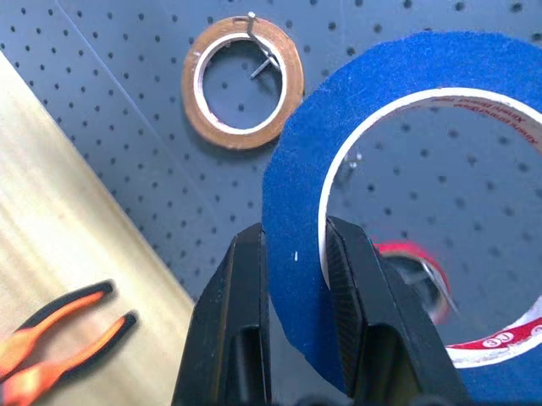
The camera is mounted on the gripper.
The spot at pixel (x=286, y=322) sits nine centimetres from the camera.
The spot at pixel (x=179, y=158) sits twenty-nine centimetres from the camera.
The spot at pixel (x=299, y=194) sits ten centimetres from the camera.
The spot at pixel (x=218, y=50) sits twenty-six centimetres from the camera.
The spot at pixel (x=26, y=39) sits thirty-one centimetres from the camera.
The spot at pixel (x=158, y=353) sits twenty-nine centimetres from the camera.
